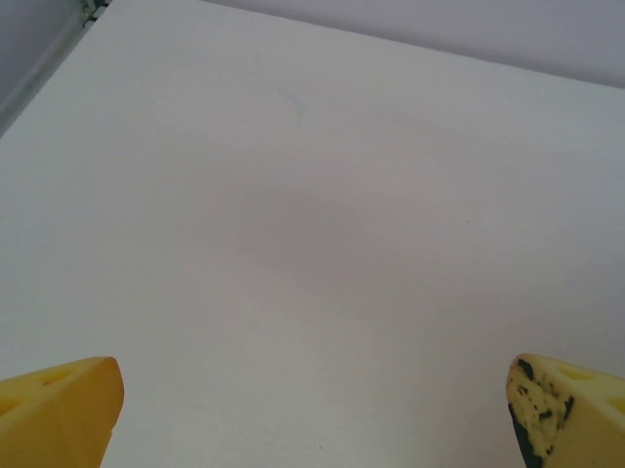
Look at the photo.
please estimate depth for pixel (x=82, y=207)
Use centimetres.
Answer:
32.0 centimetres
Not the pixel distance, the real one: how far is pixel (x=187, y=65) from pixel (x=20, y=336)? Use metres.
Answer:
0.293 metres
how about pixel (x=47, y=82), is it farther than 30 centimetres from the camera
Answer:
yes
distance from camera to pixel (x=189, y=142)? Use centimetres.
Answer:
35.6 centimetres
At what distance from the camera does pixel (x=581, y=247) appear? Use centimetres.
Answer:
33.2 centimetres
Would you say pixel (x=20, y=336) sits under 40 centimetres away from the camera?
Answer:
yes
